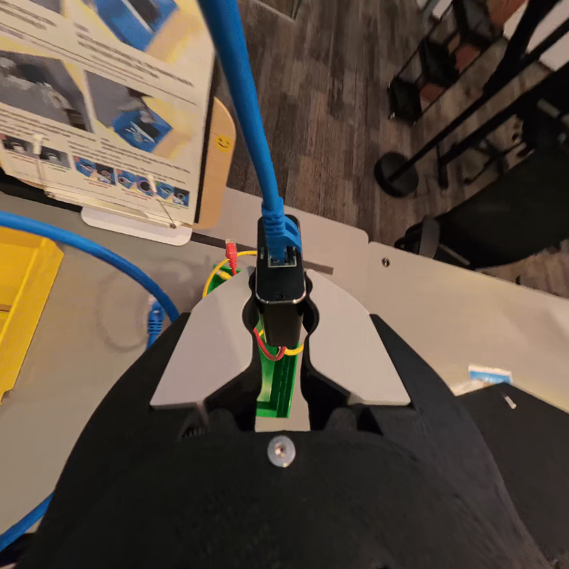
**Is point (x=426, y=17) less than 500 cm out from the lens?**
Yes

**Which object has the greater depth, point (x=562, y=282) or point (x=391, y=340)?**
Point (x=562, y=282)

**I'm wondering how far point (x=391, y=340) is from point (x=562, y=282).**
~360.8 cm

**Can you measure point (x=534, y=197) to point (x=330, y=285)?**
~131.6 cm

